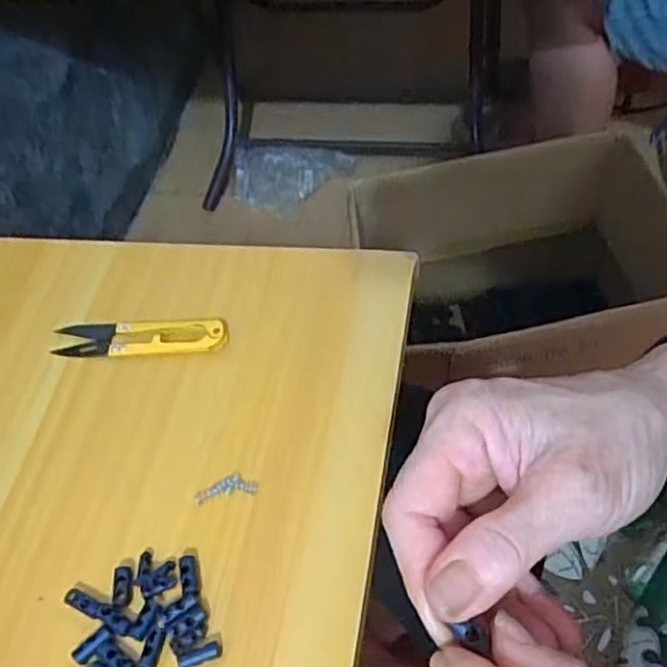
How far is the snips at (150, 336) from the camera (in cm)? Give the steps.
Endpoints: (57, 343), (228, 337)
Physical span ≈ 10.2 cm
Span in the image = √((228 − 57)² + (343 − 337)²) = 171 px
Focal length ≈ 670 px
Distance from the camera = focal length × physical span / span in the image = 670 × 10.2 / 171 = 40.0 cm
